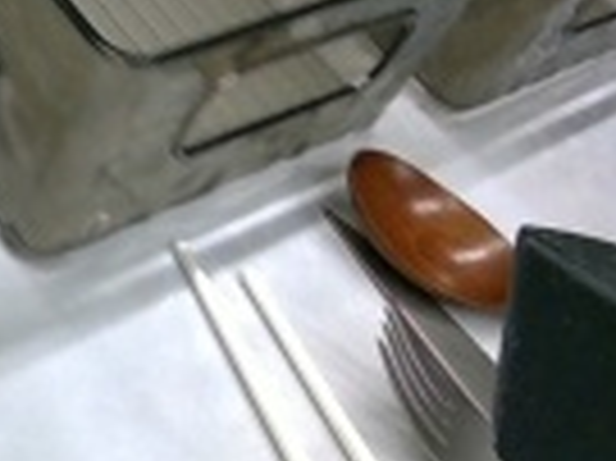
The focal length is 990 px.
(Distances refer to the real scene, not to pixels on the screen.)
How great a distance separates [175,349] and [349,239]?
0.08 meters

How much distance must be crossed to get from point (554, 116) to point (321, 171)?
11.9 cm

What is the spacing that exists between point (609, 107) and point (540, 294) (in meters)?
0.34

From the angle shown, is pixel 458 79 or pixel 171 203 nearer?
pixel 171 203

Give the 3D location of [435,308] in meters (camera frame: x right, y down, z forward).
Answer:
(0.035, 0.023, 0.309)

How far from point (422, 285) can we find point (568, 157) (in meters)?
0.12

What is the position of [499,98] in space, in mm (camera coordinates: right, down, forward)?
(66, -48, 381)

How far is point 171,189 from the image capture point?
0.27 m

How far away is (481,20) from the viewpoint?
0.35m

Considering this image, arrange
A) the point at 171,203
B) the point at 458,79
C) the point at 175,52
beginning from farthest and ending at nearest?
the point at 458,79, the point at 171,203, the point at 175,52

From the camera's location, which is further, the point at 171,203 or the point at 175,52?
the point at 171,203

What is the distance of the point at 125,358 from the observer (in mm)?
248

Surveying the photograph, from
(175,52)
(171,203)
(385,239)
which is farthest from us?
(385,239)

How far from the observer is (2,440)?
0.717 ft

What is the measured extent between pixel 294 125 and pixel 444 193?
53 millimetres

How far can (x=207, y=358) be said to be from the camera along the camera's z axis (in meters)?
0.26

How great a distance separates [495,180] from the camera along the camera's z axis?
363 mm

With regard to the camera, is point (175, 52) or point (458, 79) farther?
point (458, 79)

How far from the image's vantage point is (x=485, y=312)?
1.031 ft

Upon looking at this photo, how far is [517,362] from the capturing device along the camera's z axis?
102mm

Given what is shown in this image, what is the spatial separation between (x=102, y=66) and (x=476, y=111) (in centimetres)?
21.2

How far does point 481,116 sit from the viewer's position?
38.3 cm

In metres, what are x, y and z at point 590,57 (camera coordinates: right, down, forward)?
(0.109, -0.069, 0.431)
